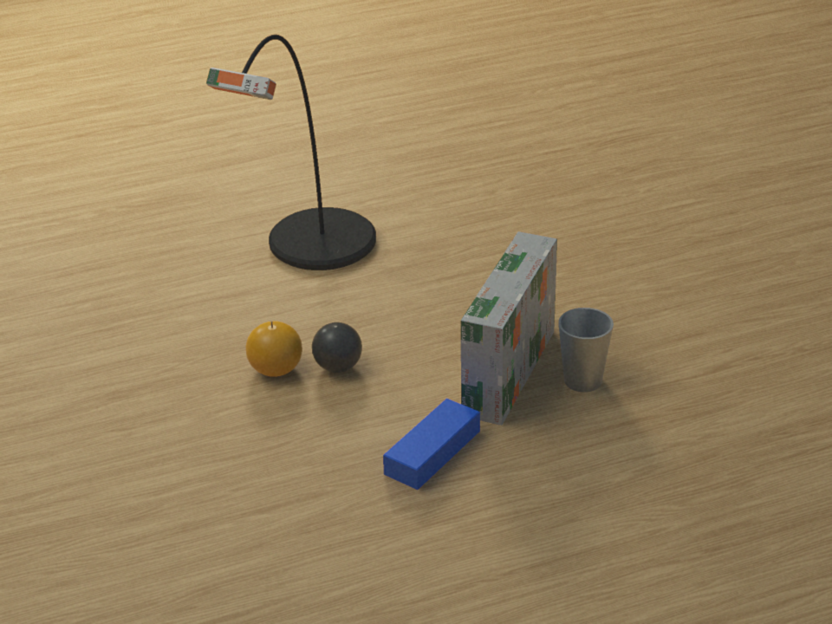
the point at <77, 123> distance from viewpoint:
2.80 m
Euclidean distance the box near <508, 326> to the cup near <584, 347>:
0.13 m
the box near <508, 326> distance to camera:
2.00 m
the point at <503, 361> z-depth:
2.02 m
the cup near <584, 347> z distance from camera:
2.07 m
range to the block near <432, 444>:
1.99 m
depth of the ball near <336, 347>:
2.13 m
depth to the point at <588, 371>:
2.10 m
